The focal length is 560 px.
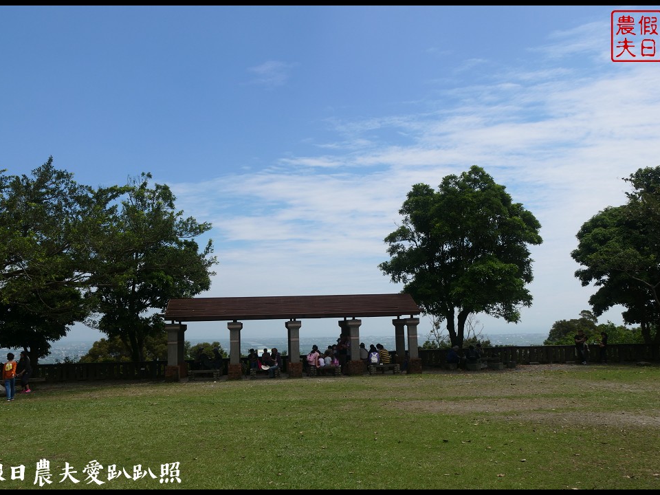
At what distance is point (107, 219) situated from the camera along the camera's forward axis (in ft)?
75.6

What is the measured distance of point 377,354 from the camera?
24283mm

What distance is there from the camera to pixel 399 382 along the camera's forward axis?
20.3m

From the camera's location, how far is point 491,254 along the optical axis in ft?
95.5

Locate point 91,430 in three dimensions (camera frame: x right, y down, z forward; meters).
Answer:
(-4.98, 3.82, 11.57)

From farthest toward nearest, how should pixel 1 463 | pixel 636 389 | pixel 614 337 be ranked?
pixel 614 337, pixel 636 389, pixel 1 463

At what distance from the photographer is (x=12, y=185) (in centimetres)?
2262

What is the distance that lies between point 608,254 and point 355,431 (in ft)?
69.2

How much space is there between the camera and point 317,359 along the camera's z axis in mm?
24010

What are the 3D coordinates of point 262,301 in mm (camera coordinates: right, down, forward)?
(-3071, 2449, 25301)

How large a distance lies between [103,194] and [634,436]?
24.9 metres

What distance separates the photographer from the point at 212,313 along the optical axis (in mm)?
24068

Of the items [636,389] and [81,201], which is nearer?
[636,389]

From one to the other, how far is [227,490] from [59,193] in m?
23.5

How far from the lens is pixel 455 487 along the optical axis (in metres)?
7.45

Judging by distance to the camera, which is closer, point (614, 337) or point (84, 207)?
point (84, 207)

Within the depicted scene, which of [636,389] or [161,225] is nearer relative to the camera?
[636,389]

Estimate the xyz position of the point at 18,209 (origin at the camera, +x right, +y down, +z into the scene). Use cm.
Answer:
(-1150, -141, 2049)

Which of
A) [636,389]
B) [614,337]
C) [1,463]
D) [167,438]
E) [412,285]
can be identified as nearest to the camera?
[1,463]

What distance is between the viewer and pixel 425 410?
13520mm

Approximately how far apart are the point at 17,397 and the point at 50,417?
665 cm

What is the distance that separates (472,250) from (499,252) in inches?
57.5

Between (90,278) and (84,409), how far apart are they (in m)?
8.27
